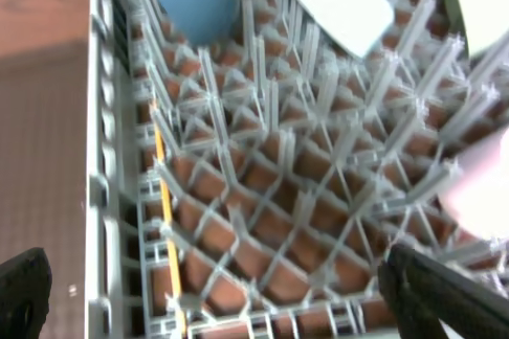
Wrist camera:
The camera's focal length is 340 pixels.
The separation between the fingertips and the cup measures 252 mm.
